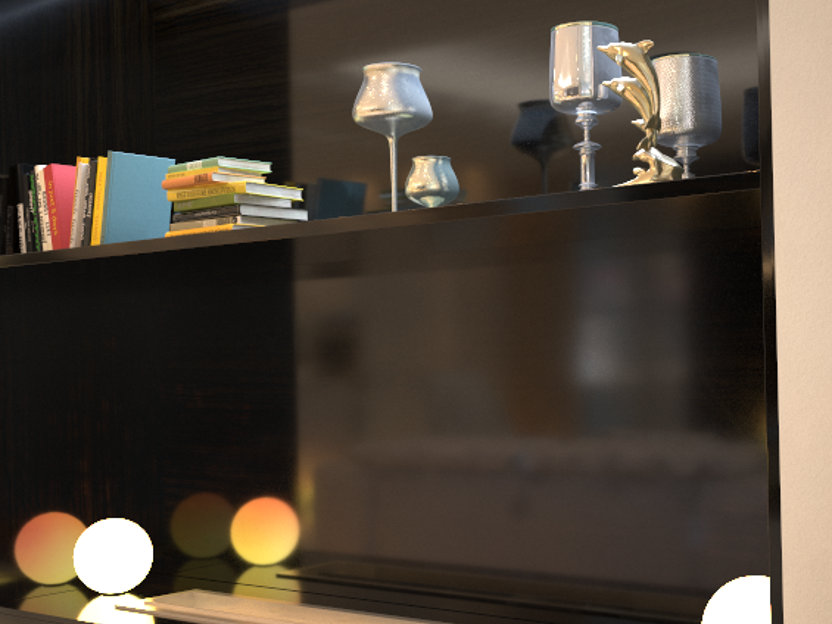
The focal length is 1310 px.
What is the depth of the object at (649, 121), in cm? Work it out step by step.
Opposite edges: (621, 42), (655, 182)
Physical span ≈ 27.5 cm
Span in the image = √((655 − 621)² + (182 − 42)²) = 144 px
Depth = focal length × physical span ÷ span in the image = 1310 × 27.5 ÷ 144 = 250.2 cm
